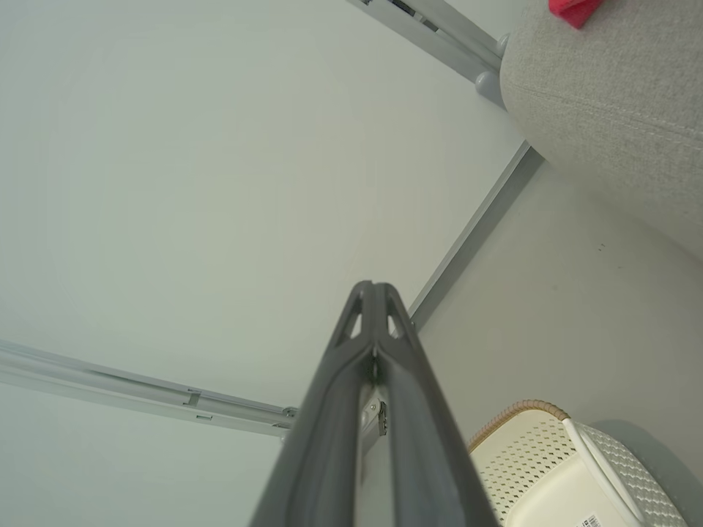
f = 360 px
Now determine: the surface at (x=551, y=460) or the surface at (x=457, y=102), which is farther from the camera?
Of the two, the surface at (x=551, y=460) and the surface at (x=457, y=102), the farther is the surface at (x=457, y=102).
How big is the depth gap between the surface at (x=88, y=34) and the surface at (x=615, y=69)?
The depth offset of the surface at (x=88, y=34) relative to the surface at (x=615, y=69) is 31.5 centimetres.
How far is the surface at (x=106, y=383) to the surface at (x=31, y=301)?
In the real scene, the surface at (x=106, y=383) and the surface at (x=31, y=301) are separated by 22.4 centimetres, point to point.
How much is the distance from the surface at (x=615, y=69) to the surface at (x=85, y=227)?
In the real scene, the surface at (x=615, y=69) and the surface at (x=85, y=227) are separated by 82.2 centimetres, point to point.
